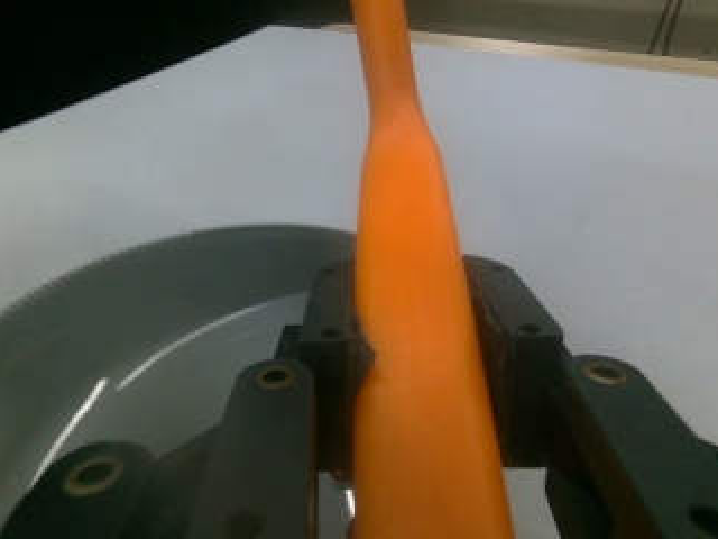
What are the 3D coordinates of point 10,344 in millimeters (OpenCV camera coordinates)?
(-112, 24, 157)

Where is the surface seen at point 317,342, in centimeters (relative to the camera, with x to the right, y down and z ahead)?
(-0.6, 1.1, 7.6)

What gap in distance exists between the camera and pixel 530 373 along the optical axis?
76mm

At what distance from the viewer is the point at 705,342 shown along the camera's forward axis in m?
0.161

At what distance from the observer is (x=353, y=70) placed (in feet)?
1.330

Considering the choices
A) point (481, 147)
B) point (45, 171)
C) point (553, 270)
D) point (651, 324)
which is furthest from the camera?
point (45, 171)

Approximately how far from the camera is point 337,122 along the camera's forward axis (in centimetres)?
33.0

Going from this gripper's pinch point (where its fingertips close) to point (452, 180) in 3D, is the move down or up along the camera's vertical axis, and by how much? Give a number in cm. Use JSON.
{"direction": "up", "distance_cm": 5.3}

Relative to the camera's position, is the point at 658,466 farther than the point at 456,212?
No

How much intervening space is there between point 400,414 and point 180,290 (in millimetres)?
134

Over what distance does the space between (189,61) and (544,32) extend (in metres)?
1.166

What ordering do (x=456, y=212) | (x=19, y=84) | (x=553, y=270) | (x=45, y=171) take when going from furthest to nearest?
(x=19, y=84), (x=45, y=171), (x=456, y=212), (x=553, y=270)

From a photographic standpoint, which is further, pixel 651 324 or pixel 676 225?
pixel 676 225

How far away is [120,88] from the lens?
43.7 cm

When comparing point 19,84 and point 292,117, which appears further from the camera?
point 19,84

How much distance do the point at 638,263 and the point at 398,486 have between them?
16.8cm

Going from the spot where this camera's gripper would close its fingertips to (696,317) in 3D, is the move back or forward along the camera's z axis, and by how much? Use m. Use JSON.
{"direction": "forward", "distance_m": 0.056}

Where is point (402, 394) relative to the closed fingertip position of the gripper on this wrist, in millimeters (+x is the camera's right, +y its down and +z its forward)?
(-3, 13, -36)

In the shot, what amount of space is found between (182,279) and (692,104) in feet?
1.017

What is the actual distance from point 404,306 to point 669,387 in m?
0.112

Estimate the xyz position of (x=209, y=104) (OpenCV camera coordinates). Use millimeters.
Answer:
(-117, -130, 384)

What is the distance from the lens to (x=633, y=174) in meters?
0.243

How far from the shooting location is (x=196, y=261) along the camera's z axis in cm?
18.4

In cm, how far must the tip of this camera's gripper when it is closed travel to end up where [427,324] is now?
2.8

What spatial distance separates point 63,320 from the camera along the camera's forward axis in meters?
0.167

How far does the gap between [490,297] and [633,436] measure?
3.6 cm

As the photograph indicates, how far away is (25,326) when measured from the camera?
0.161 m
